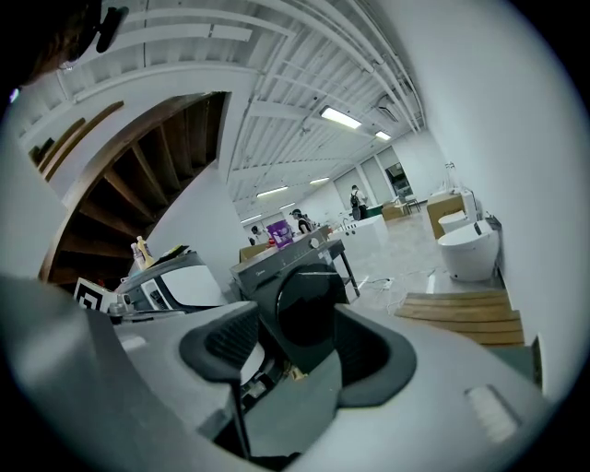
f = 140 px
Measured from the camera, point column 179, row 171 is 4.6 ft away.
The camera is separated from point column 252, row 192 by 13.8 ft.
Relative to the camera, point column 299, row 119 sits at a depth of 5.8 ft.
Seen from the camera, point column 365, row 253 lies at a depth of 10.2 ft.
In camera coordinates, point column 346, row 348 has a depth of 0.2 ft.
